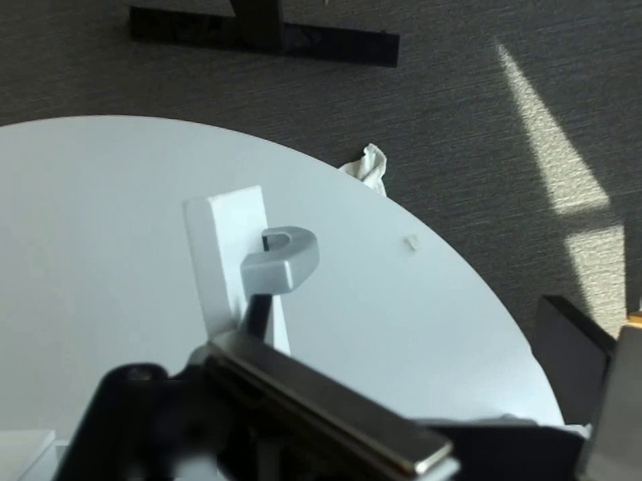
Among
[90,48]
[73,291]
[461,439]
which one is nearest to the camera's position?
[461,439]

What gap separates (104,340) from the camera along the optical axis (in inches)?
20.27

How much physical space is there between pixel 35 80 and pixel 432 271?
1.115m

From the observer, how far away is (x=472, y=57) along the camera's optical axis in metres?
1.195

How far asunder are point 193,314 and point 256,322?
1.318ft

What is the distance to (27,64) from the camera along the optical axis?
3.814ft

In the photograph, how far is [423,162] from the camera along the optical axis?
1234mm

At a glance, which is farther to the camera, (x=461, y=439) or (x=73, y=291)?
(x=73, y=291)

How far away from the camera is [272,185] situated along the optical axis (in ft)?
1.625

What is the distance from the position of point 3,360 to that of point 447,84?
107.1 cm

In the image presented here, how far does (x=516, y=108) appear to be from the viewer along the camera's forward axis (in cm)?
122.0

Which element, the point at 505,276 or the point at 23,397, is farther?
the point at 505,276

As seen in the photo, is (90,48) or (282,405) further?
(90,48)

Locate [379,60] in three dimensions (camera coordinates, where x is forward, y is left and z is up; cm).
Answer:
(115.0, -13.7, 42.0)

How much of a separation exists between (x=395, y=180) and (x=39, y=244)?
892 millimetres

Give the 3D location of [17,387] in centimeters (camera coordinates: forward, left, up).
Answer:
(51.9, 32.4, -15.8)

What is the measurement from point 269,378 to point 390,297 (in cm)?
42.6

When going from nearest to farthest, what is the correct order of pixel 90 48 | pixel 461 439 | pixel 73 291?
pixel 461 439 → pixel 73 291 → pixel 90 48

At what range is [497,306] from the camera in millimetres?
519

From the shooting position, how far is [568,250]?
1287mm

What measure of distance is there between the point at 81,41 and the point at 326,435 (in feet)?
4.318

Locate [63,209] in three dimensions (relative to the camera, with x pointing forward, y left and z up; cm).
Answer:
(49.4, 26.1, 3.1)

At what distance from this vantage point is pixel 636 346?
0.123 meters
